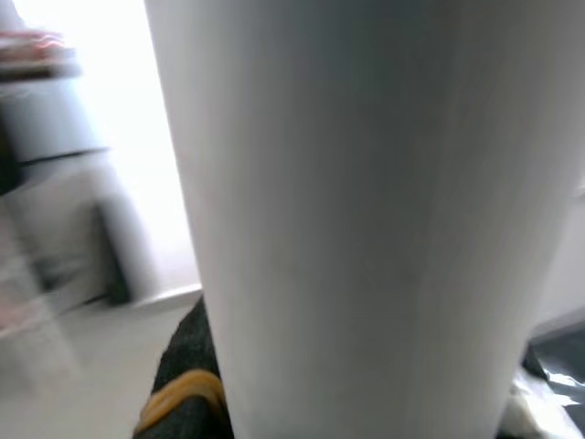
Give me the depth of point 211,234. 6.3 centimeters
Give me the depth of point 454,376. 6.5 centimeters
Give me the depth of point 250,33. 5.3 centimeters
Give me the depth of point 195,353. 7.2 centimeters
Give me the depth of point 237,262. 6.1 centimeters
